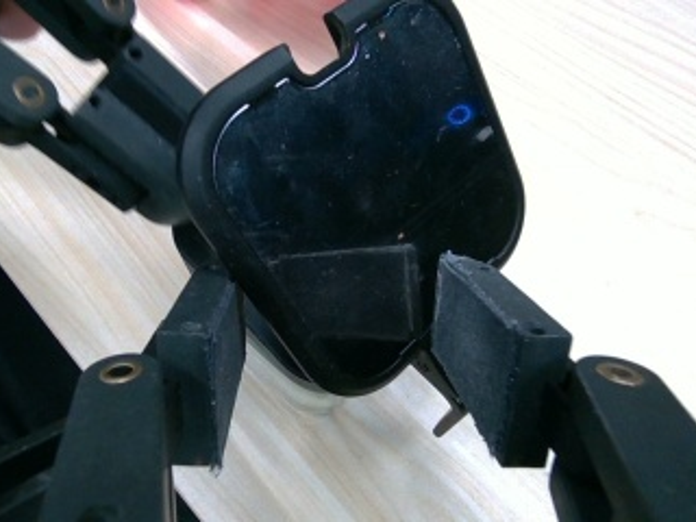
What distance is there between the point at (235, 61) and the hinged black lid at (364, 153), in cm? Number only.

20.5

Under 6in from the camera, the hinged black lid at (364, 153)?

Yes

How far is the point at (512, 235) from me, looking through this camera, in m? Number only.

0.116

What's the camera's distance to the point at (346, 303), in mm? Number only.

97

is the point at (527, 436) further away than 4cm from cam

Yes

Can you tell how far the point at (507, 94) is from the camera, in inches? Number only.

10.8

